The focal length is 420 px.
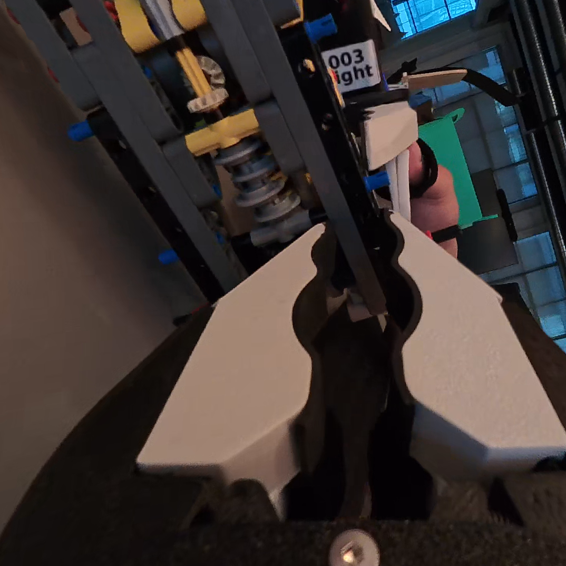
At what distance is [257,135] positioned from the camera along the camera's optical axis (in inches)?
5.19

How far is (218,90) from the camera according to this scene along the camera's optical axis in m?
0.122

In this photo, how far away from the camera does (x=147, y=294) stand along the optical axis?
0.600ft

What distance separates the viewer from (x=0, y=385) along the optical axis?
0.413ft

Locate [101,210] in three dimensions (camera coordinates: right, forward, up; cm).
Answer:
(-6.5, 17.4, 2.8)

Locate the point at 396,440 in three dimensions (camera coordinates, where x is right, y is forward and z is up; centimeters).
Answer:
(8.7, 31.3, -11.7)

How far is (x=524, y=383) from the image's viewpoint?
7.0 centimetres

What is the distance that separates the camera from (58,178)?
0.161 meters

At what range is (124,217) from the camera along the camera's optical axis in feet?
0.603

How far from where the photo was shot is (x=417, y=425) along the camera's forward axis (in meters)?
0.070

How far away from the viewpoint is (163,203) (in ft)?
0.480

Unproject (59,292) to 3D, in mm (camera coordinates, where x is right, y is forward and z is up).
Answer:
(-67, 148, -2)
